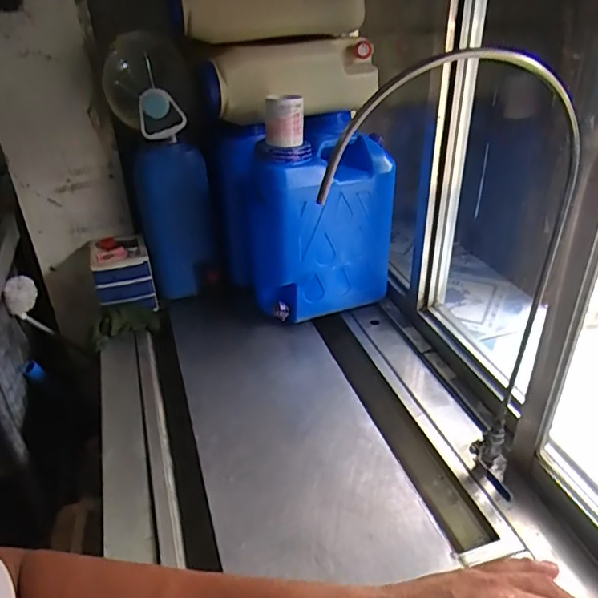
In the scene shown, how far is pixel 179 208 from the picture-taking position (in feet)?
4.379

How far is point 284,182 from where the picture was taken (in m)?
1.105

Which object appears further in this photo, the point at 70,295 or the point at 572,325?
the point at 70,295

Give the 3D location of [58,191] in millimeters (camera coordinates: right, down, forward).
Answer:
(-573, -255, 1263)

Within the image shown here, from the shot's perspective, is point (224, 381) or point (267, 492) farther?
point (224, 381)

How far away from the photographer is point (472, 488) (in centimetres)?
87.9

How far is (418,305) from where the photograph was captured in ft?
4.017

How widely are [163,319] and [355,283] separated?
49.4cm

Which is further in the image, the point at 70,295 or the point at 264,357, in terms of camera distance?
the point at 70,295

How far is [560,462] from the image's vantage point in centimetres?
87.4

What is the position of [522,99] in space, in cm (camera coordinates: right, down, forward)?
(50.5, -45.1, 120.2)

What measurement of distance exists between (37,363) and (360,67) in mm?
1056

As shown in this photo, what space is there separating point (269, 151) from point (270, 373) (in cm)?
47.0

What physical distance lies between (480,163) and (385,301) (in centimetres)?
49.2

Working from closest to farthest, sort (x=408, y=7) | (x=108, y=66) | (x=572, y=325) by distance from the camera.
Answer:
(x=572, y=325), (x=108, y=66), (x=408, y=7)

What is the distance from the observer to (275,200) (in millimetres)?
1165

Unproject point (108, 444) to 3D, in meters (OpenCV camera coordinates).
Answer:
(-0.340, 0.260, 0.949)

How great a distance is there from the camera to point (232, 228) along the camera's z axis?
125.9cm

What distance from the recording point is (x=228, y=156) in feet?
4.060

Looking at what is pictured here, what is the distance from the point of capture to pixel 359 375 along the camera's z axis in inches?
45.96

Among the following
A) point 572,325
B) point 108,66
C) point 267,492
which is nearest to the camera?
point 572,325

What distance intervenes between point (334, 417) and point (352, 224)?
1.393 ft

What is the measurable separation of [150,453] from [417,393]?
1.766 ft
